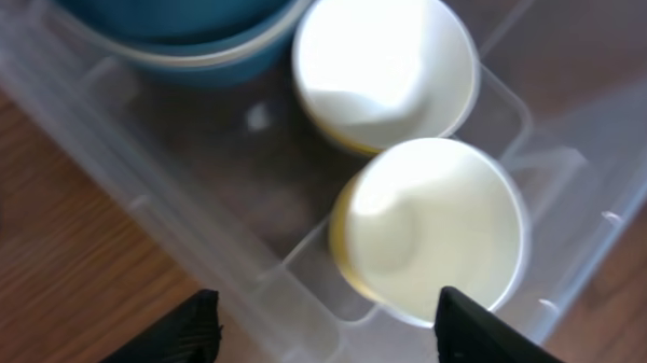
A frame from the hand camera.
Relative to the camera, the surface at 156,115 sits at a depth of 26.9cm.
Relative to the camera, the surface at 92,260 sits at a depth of 24.6cm.
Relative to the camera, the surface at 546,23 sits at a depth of 33.6cm.
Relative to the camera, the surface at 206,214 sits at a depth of 26.2cm.
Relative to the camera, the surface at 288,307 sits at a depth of 25.9cm.
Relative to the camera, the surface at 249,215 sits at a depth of 26.6cm.
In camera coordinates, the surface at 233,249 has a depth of 26.0cm.
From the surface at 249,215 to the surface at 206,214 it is 3.2cm.
